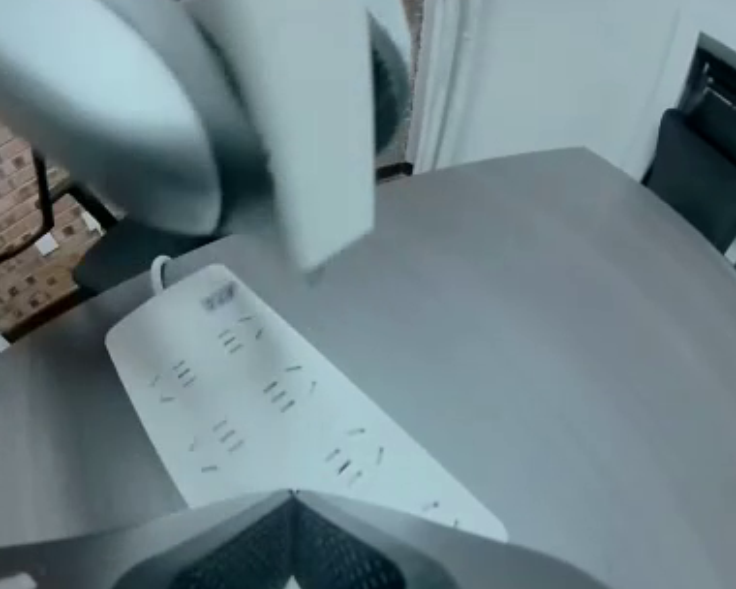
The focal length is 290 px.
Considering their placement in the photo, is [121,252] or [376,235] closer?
[376,235]

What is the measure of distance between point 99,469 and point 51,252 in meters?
1.45

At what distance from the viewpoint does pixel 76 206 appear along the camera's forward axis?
0.84 metres

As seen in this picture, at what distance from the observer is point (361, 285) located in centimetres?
20.6

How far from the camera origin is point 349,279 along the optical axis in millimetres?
209

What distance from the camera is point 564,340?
20.1cm

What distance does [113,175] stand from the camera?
0.08 m

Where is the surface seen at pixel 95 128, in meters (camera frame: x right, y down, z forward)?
(-0.100, -0.073, 0.080)

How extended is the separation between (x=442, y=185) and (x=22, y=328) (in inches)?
72.04

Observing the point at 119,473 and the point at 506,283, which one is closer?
the point at 119,473

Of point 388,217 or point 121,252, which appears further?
point 121,252

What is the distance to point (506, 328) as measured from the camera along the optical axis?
7.82 inches

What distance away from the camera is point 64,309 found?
963 mm

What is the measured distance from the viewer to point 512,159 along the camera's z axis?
0.45 m

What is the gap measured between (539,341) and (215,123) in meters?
0.22

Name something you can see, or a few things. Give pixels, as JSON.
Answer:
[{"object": "grey table", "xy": [578, 328]}, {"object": "white power strip", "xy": [246, 384]}]

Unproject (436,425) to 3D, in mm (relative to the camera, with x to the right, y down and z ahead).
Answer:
(37, 65, 143)

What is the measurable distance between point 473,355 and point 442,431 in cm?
5.5
